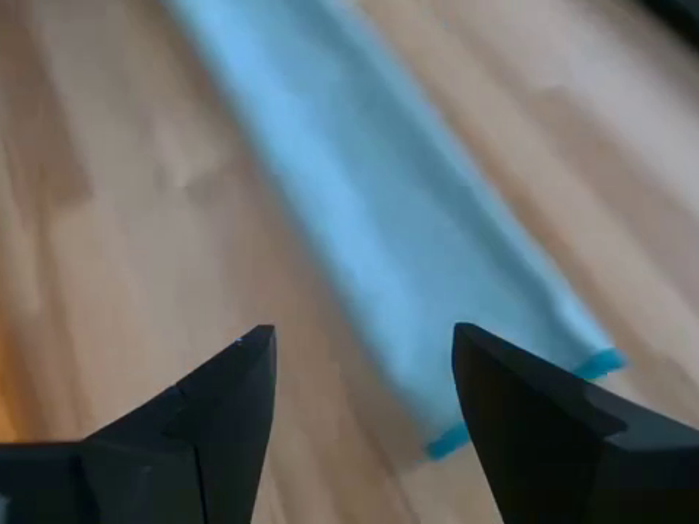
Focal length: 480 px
- How much more must the gripper move forward for its fingers to be level with the blue hem at <605, 361>? Roughly is fine.
- Close to 8 cm.
- To aim at the blue hem at <605, 361>, where should the TCP go, across and up or down? Roughly is fine.
- Correction is 11 cm to the right and 5 cm down.
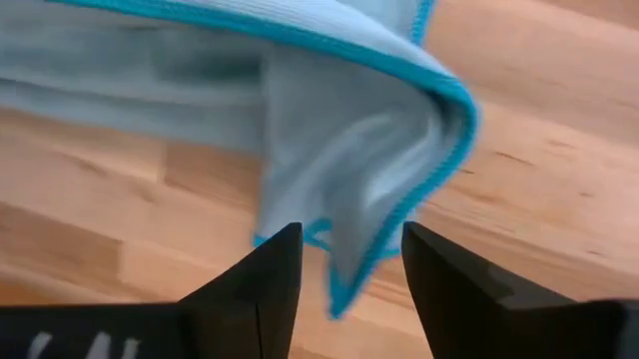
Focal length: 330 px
- How much more must the gripper move forward for its fingers to be level with the towel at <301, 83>? Roughly is fine.
- Close to 6 cm.
- To aim at the towel, where should the TCP go, across and up or down? Roughly is fine.
- Correction is 2 cm to the left and 5 cm up.
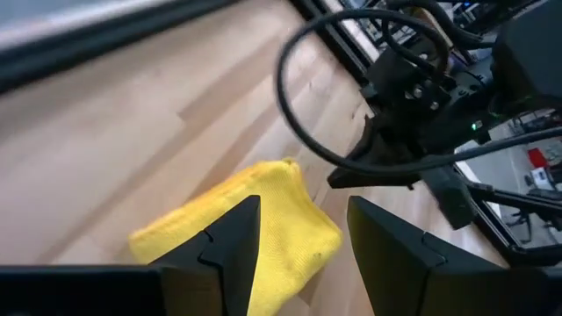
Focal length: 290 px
- How much more must the gripper move forward for its fingers to be level with the yellow towel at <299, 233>? Roughly is fine.
- Close to 11 cm.
